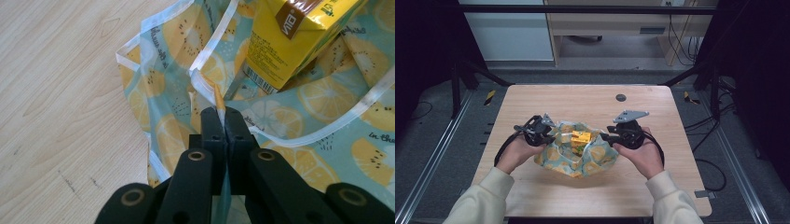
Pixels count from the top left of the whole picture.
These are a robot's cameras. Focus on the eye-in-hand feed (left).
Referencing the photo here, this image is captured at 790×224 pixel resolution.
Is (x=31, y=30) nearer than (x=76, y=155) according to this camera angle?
No

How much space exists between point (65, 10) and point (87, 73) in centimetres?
9.8

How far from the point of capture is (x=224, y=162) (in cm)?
8.1

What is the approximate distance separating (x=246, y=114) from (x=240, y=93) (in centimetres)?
2.7

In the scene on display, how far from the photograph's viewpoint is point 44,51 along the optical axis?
9.62 inches

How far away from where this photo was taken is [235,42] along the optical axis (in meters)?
0.173

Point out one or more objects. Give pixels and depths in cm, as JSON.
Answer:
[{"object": "carton", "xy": [292, 37], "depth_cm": 11.3}]

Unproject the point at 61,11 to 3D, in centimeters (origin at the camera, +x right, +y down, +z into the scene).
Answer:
(-17.2, -12.8, 25.5)

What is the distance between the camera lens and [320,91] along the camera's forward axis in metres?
0.173

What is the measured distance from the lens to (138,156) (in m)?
0.200

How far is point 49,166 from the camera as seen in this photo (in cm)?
21.0

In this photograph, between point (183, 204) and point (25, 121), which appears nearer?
point (183, 204)

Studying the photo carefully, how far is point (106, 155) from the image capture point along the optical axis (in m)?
0.205

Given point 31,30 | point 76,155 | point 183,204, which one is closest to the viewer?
point 183,204

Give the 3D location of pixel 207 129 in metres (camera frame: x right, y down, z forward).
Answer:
(0.004, 0.007, 0.085)

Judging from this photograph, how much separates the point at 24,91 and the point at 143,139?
6.31 inches

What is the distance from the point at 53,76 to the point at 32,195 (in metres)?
0.131

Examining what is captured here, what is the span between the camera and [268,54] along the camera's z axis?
0.142m
